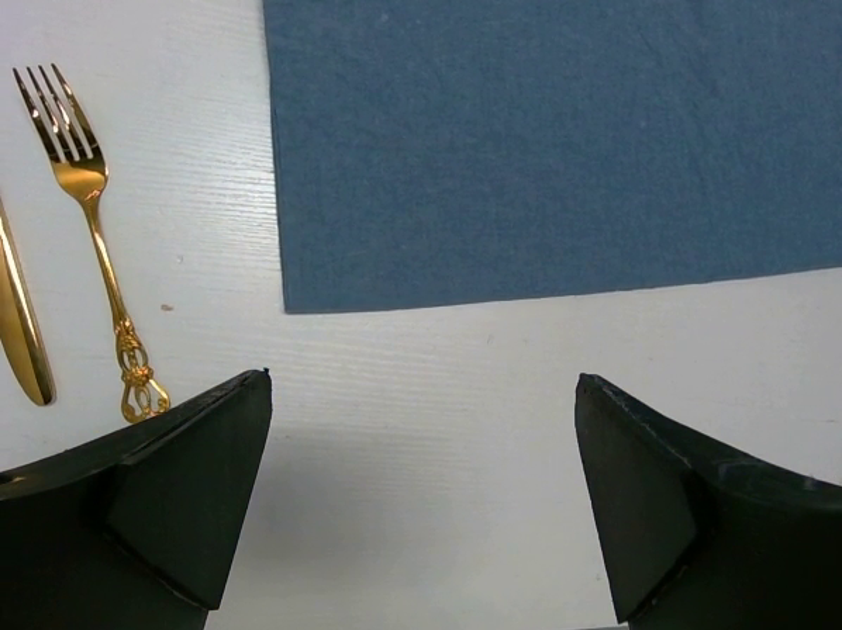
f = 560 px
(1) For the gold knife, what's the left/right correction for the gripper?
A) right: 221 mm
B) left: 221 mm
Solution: B
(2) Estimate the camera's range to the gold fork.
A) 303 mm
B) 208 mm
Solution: A
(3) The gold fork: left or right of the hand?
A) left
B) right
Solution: A
